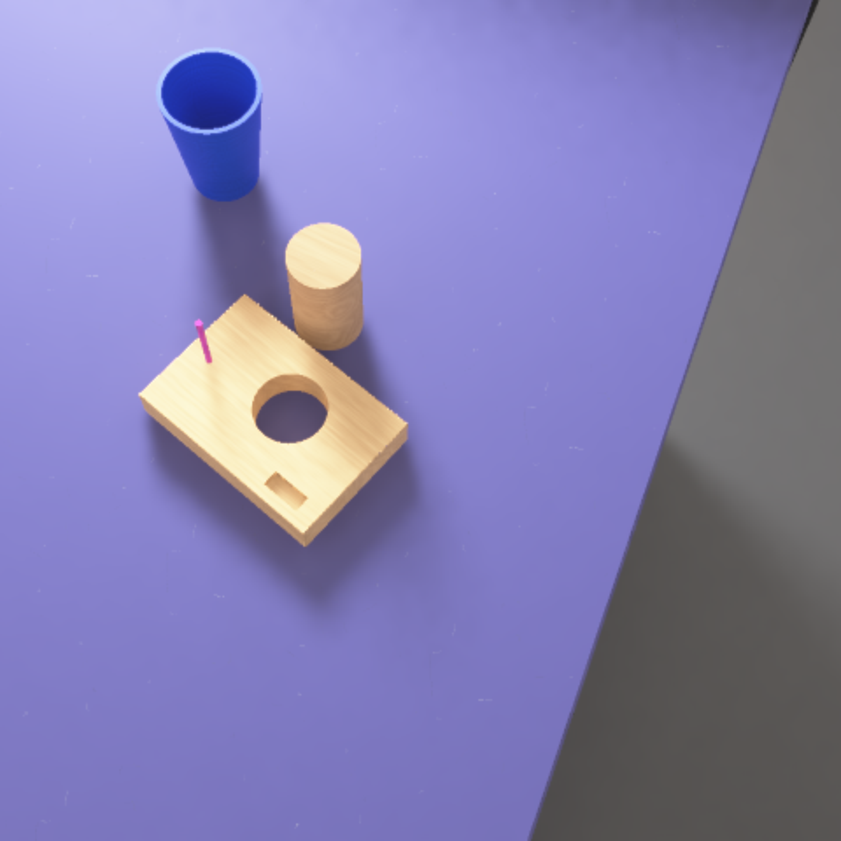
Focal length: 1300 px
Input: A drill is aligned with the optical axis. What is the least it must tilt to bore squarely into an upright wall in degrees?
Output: 66 deg
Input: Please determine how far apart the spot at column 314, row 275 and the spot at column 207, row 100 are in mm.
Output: 172 millimeters
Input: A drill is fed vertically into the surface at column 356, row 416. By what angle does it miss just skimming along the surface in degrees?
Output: 90 deg
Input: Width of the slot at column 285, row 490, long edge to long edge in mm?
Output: 11 millimeters
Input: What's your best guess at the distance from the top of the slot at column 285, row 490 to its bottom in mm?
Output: 6 millimeters
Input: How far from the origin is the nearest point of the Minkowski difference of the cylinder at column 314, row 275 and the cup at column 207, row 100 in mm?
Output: 80 millimeters
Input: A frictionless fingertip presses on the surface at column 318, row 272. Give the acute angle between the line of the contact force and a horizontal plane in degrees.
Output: 90 deg
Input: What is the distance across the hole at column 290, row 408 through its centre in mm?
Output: 47 millimeters
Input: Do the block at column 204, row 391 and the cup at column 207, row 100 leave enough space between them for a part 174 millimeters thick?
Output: no
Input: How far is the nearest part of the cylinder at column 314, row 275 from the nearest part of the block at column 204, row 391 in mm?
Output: 8 millimeters
